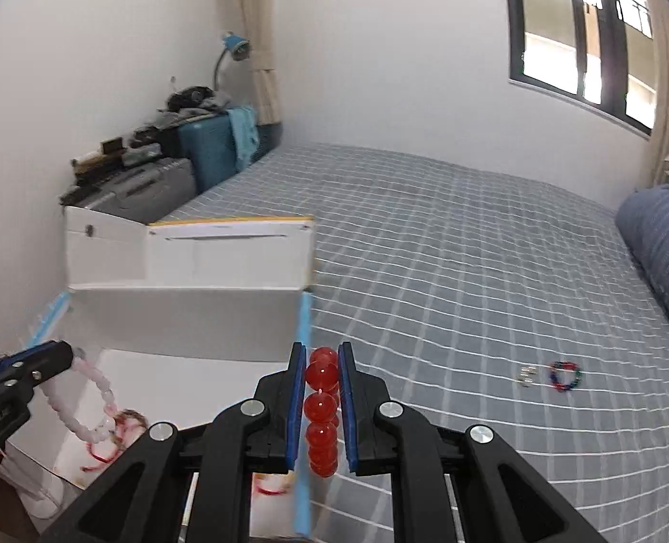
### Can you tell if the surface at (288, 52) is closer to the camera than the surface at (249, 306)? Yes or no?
no

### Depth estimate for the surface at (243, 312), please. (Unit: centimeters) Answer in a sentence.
It's about 31.3 centimetres away.

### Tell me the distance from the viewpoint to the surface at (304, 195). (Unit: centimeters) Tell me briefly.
88.3 centimetres from the camera.

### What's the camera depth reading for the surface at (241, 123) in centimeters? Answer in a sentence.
Its depth is about 102.3 centimetres.

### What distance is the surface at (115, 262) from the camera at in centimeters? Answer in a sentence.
I'd estimate 40.1 centimetres.

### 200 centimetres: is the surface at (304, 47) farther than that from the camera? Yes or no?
no

